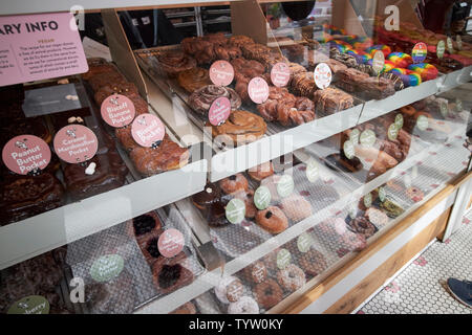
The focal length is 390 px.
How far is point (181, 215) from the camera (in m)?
0.905
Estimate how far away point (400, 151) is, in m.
1.271
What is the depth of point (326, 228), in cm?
109.6
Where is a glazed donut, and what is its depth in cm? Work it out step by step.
Location: (239, 129)
Edge pixels: (213, 135), (265, 124)
Size in pixels = sqrt((265 - 213)^2 + (135 - 124)^2) = 53 px
Physical size ≈ 11.1 cm
Depth = focal length * physical size / size in pixels = 390 * 11.1 / 53 = 81.7 cm
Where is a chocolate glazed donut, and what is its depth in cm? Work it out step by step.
Location: (211, 95)
Edge pixels: (189, 99), (238, 95)
Size in pixels = sqrt((238 - 189)^2 + (99 - 95)^2) = 49 px
Physical size ≈ 11.0 cm
Depth = focal length * physical size / size in pixels = 390 * 11.0 / 49 = 87.6 cm
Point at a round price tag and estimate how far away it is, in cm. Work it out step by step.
Location: (76, 143)
Edge pixels: (54, 142), (98, 144)
Size in pixels = sqrt((98 - 54)^2 + (144 - 142)^2) = 44 px
Physical size ≈ 7.2 cm
Depth = focal length * physical size / size in pixels = 390 * 7.2 / 44 = 63.8 cm
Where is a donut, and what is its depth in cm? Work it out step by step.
Location: (272, 220)
Edge pixels: (256, 214), (287, 225)
Size in pixels = sqrt((287 - 256)^2 + (225 - 214)^2) = 33 px
Physical size ≈ 8.3 cm
Depth = focal length * physical size / size in pixels = 390 * 8.3 / 33 = 98.1 cm
